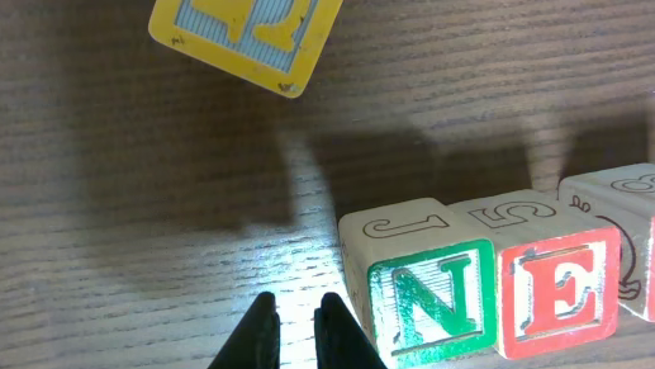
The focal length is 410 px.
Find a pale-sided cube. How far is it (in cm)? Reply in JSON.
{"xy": [558, 246], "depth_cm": 9.1}
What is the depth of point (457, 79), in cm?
11.1
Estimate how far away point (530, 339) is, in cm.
9.6
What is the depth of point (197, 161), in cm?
10.9
